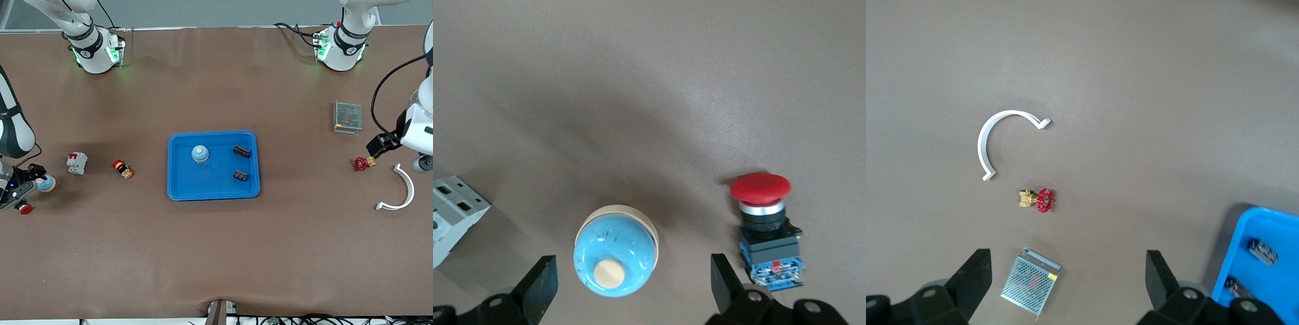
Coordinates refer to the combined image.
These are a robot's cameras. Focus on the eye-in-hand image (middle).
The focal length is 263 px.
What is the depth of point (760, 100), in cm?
18.3
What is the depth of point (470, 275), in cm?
21.7
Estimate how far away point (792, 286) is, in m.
0.180
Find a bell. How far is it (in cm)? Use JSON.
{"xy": [616, 261], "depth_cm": 16.8}
